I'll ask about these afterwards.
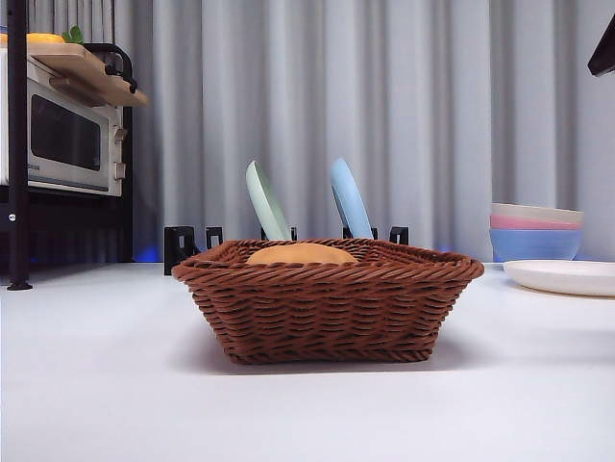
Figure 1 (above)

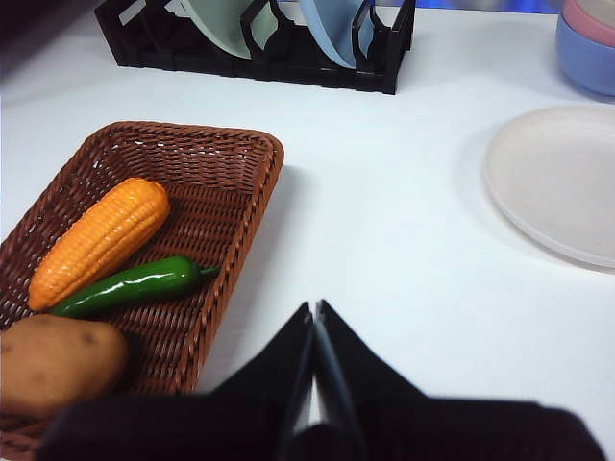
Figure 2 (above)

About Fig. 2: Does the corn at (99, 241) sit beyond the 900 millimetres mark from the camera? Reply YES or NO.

NO

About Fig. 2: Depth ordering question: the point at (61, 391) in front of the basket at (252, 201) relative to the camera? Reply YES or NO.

YES

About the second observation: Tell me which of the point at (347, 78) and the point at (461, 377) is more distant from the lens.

point at (347, 78)

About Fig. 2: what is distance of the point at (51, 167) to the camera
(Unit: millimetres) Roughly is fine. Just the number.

500

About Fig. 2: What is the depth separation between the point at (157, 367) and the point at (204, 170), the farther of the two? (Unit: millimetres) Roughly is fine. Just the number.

111

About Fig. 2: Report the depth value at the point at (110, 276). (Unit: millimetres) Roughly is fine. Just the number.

338

